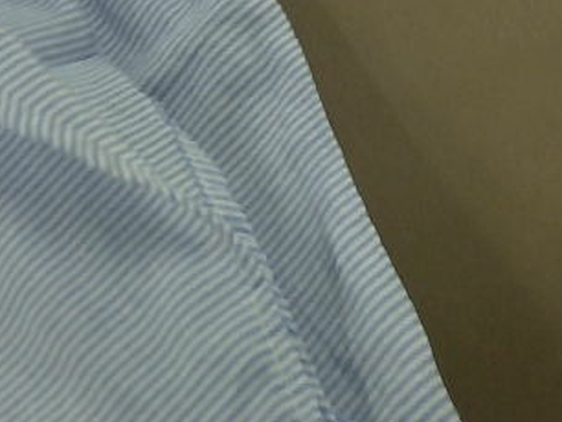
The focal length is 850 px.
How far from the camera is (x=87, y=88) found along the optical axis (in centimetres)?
20.8

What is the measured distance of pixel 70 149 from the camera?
198mm

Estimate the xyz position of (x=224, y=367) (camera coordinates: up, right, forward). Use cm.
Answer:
(-3.3, -1.2, 18.5)

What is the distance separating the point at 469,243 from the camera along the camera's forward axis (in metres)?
0.205

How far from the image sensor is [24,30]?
0.719ft

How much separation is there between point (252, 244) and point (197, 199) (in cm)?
1.6

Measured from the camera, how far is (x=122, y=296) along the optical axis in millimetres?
199

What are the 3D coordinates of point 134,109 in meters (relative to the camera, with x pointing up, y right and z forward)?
(0.024, -0.034, 0.200)

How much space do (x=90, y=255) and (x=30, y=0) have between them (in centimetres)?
7.2

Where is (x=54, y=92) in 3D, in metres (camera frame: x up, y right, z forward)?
(0.027, -0.052, 0.198)

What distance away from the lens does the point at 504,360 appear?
20.0cm

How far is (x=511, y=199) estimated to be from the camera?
0.204 meters

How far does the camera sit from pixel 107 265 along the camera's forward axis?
201 mm

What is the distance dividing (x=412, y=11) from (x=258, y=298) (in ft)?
0.288

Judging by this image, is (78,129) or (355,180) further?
(355,180)

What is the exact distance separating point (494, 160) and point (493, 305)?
0.035m

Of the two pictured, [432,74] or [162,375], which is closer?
[162,375]

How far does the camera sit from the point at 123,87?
206mm

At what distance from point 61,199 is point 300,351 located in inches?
2.72

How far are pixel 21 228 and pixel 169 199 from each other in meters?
0.043
